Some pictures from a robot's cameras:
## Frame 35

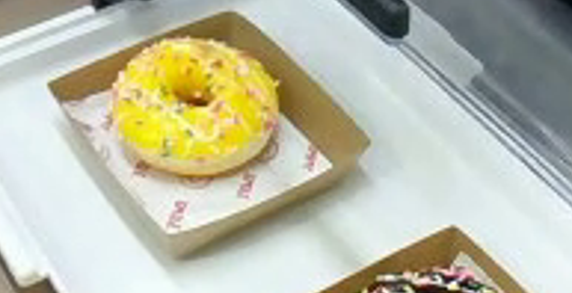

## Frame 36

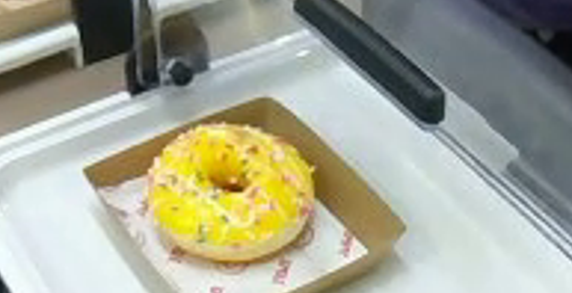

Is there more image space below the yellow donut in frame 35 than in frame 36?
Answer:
yes
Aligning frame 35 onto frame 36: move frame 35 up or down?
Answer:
down
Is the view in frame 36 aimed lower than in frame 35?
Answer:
no
